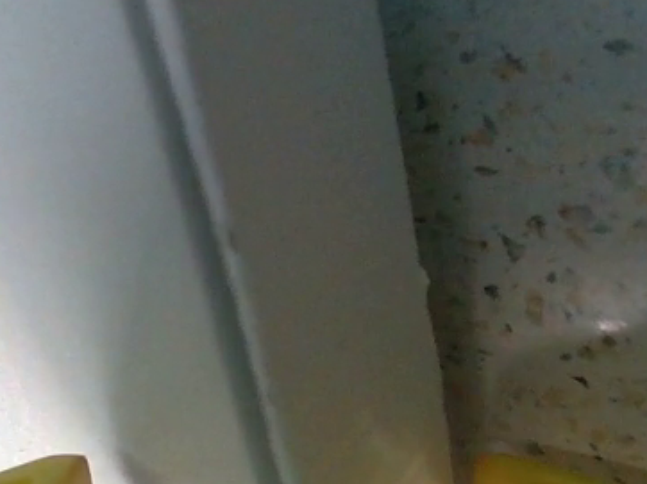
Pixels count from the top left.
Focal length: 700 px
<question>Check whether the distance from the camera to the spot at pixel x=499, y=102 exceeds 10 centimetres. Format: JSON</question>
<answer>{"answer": false}</answer>
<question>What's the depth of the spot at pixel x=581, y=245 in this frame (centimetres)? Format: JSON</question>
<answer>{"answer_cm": 8.4}</answer>
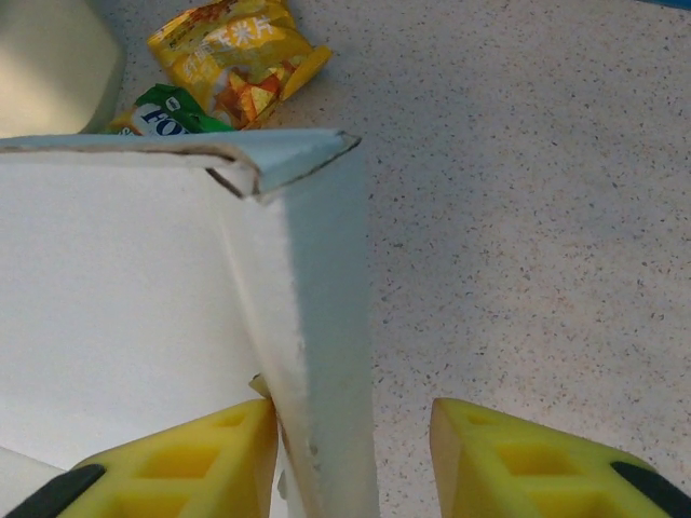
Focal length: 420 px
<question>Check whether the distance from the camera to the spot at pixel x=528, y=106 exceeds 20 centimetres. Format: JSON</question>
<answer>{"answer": true}</answer>
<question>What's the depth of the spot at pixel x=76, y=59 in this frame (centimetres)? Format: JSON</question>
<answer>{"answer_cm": 32.9}</answer>
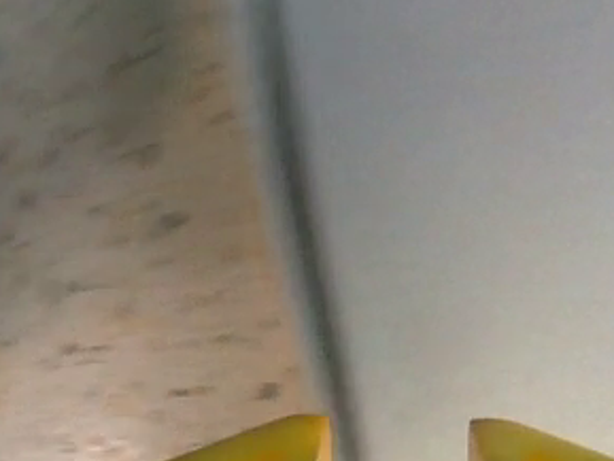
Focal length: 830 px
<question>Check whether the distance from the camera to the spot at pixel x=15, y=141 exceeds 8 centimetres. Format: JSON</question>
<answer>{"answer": true}</answer>
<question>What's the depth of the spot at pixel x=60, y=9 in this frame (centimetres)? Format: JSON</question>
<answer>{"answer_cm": 12.7}</answer>
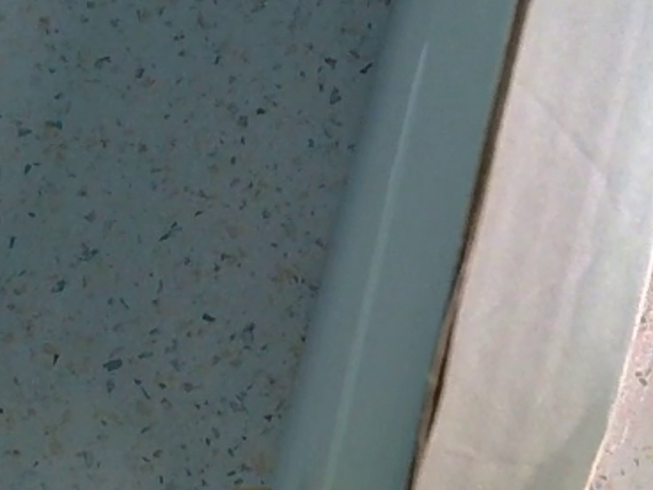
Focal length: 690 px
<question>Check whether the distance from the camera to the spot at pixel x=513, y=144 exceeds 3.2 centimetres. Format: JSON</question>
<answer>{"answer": true}</answer>
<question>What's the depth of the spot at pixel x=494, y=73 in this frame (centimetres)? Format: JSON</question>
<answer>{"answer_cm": 6.4}</answer>
